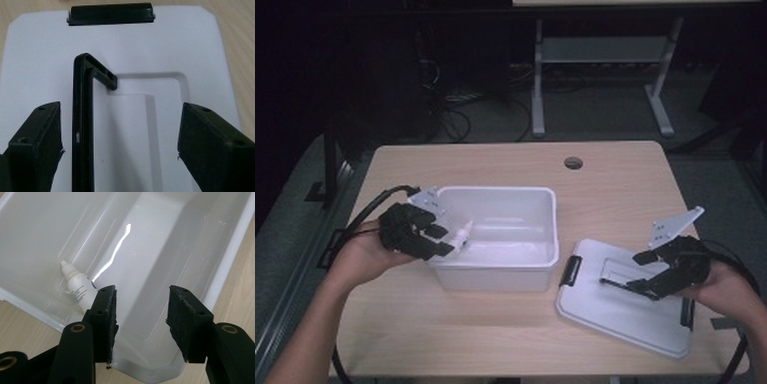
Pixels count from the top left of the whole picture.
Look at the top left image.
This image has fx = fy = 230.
Q: How wide is the black end latch at 111,14, so I know how far to open the claw?
Options: 3.3 centimeters | 6.8 centimeters | 1.6 centimeters
A: 1.6 centimeters
Q: The black end latch at 111,14, length end to end?
Options: 6.9 centimeters | 3.8 centimeters
A: 6.9 centimeters
Q: From where the camera stands, is the black end latch at 111,14 or the black carry handle at 84,144 closer?
Options: the black end latch | the black carry handle
A: the black carry handle
